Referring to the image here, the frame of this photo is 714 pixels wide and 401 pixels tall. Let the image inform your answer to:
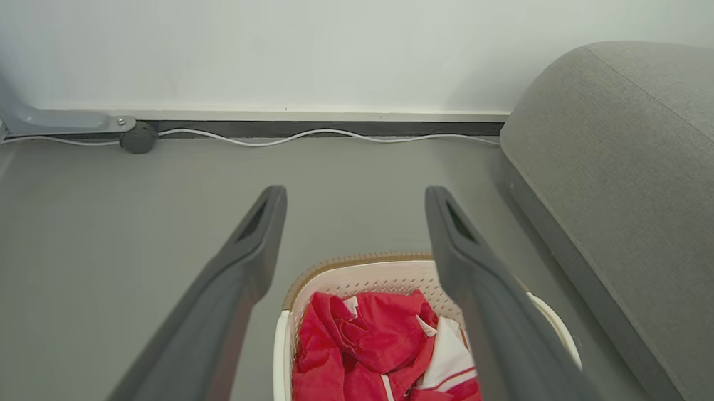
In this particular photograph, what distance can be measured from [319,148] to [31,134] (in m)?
0.453

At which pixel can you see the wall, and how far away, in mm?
(315, 18), 510 mm

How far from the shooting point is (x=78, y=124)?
500mm

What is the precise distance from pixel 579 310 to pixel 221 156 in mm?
620

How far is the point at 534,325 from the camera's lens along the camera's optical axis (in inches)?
2.70

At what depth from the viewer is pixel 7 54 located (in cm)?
43.1

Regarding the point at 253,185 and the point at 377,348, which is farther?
the point at 253,185

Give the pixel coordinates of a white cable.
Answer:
[257, 145]

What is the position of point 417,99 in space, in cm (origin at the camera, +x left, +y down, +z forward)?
(-11.9, -19.9, 68.1)

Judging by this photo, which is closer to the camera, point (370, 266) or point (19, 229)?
point (370, 266)

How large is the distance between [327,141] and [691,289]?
1.793 feet

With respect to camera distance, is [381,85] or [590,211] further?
[381,85]

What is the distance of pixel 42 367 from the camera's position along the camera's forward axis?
35.8cm

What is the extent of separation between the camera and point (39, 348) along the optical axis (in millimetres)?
368

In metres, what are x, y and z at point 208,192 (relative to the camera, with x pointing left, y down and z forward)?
(0.235, -0.013, 0.541)

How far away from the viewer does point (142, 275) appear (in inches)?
17.38

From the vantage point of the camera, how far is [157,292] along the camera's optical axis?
43.3 centimetres

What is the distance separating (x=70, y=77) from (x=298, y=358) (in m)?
0.518

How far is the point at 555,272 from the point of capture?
57.2 cm
